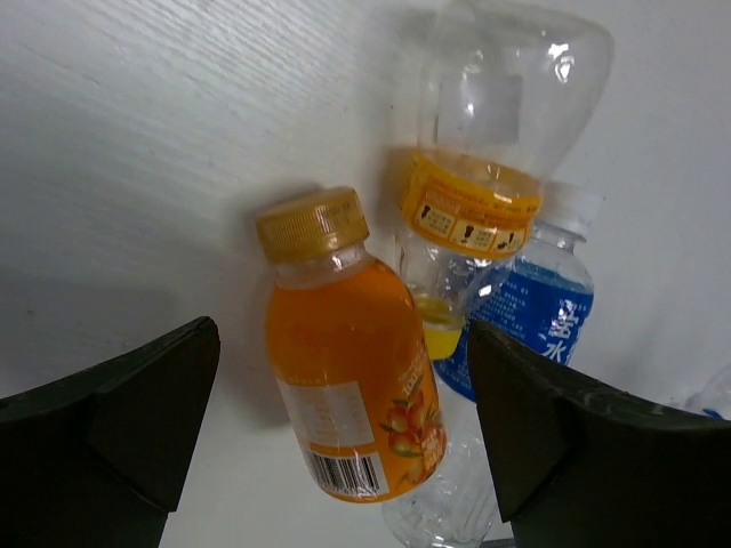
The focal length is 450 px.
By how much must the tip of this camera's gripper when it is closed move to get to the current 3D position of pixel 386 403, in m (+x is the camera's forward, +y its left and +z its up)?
(0.012, -0.016, -0.028)

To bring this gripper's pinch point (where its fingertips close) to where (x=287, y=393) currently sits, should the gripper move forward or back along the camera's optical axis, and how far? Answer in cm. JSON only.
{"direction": "forward", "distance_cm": 1.8}

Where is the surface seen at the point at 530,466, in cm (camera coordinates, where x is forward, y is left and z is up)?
(9.4, -3.7, -4.0)

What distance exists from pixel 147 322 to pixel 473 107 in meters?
0.170

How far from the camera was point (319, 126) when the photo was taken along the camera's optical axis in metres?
0.176

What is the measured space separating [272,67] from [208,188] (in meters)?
0.049

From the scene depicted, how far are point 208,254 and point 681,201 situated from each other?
340 millimetres

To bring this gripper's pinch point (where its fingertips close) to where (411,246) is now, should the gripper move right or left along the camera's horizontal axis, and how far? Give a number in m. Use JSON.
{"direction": "right", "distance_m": 0.029}

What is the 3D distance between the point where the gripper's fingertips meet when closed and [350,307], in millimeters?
10

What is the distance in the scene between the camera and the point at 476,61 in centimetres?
19.8

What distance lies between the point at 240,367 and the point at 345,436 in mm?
66

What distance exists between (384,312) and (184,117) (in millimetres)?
97

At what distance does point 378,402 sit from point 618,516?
100 mm

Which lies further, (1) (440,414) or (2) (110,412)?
(1) (440,414)

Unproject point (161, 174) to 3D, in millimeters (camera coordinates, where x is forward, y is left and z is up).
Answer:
(156, 68, 37)

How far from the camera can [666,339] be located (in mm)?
415

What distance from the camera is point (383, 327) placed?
0.159 meters

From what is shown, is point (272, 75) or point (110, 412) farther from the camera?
point (272, 75)

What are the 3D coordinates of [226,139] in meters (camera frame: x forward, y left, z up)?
(0.162, 0.047, 0.050)

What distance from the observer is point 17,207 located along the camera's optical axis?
0.140 m

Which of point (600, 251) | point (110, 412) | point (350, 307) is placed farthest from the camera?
point (600, 251)

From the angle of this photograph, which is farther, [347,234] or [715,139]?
[715,139]

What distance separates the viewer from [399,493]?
0.567 feet

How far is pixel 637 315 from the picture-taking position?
1.211 feet

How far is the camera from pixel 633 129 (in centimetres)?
26.9

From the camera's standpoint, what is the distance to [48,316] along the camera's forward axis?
0.158m

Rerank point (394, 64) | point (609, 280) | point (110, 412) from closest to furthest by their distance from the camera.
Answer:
point (110, 412) → point (394, 64) → point (609, 280)
